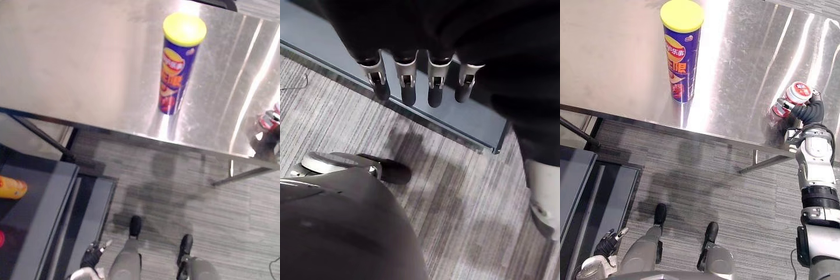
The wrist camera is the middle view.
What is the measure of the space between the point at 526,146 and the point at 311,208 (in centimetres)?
12.0

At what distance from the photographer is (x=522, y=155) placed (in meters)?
0.091

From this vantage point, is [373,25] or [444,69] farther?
[444,69]

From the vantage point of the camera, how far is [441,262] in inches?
22.28

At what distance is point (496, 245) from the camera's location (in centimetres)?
59.9

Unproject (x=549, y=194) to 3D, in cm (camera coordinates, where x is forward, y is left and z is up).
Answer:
(10.4, -7.9, -3.3)

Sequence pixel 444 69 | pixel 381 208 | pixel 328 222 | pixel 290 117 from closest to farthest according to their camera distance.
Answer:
pixel 328 222, pixel 444 69, pixel 381 208, pixel 290 117

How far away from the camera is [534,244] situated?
0.624 meters

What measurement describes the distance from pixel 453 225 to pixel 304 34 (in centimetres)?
67.4

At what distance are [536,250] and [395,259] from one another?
0.764m

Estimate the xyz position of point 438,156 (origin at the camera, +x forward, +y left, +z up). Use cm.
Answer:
(59.5, -6.6, -5.4)

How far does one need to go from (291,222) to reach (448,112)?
42.4 centimetres

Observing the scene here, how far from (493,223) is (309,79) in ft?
2.487

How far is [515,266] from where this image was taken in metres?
0.605

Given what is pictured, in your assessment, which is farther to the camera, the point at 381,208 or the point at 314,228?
the point at 381,208

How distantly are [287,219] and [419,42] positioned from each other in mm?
103

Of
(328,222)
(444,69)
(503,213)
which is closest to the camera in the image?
(328,222)

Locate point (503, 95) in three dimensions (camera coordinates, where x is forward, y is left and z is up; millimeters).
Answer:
(72, -35, 18)

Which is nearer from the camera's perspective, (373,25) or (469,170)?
(373,25)

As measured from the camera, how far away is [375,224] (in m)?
0.121

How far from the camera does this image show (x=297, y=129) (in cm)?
53.8

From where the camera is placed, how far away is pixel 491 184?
2.023 ft

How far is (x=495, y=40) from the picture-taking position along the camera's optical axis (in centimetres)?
5.6
